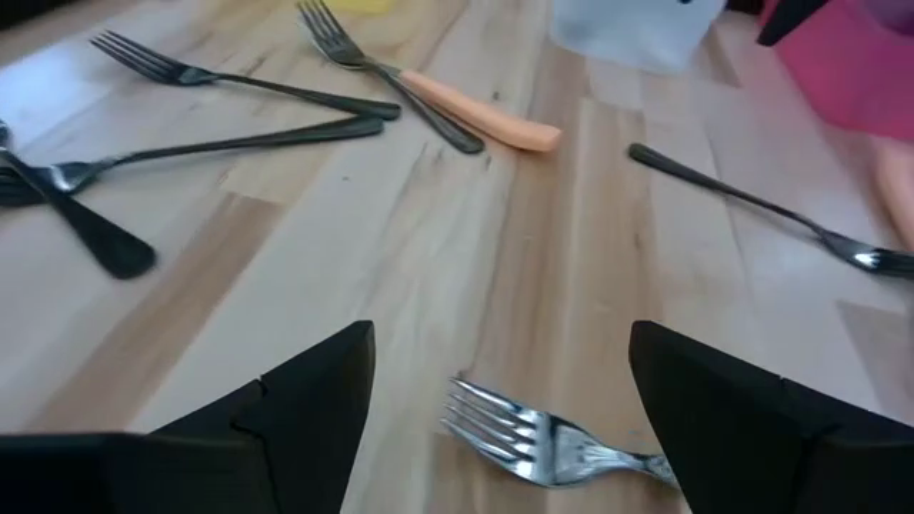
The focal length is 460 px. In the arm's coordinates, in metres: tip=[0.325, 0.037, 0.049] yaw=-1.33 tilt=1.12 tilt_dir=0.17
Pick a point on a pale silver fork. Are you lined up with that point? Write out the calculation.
Pale silver fork: at (536, 439)
Spot straight below the gripper: (469, 440)
Gap right in the image ≈ 0.022 m
Gap up in the image ≈ 0.002 m
Image right, in the arm's axes = (cos(yaw), sin(yaw)) = (cos(-1.33), sin(-1.33)) = (0.238, -0.971)
Image up, in the arm's axes = (-sin(yaw), cos(yaw)) = (0.971, 0.238)
Move = gap right · image right + gap up · image up = 0.022 · (0.238, -0.971) + 0.002 · (0.971, 0.238) = (0.007, -0.021) m
Goal = tip + move = (0.325, 0.037) + (0.007, -0.021) = (0.332, 0.016) m
Distance to move = √(0.007² + (-0.021)²) = 0.022 m
Lined up (within 0.02 m)? 0.022 ≥ 0.02, so no
